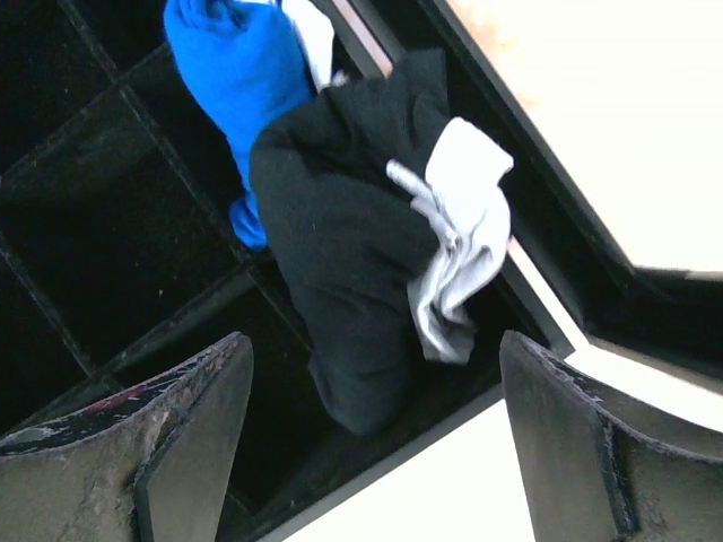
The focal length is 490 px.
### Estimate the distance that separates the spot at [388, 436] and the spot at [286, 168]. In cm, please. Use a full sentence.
The real-world distance between the spot at [388, 436] and the spot at [286, 168] is approximately 9.7 cm.

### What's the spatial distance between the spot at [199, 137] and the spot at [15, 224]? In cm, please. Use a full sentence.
distance from the spot at [199, 137] to the spot at [15, 224] is roughly 8.3 cm

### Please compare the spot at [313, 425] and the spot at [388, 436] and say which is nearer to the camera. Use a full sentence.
Of the two, the spot at [313, 425] and the spot at [388, 436], the one nearest the camera is the spot at [388, 436].

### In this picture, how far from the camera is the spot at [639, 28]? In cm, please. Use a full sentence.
The spot at [639, 28] sits 21.3 cm from the camera.

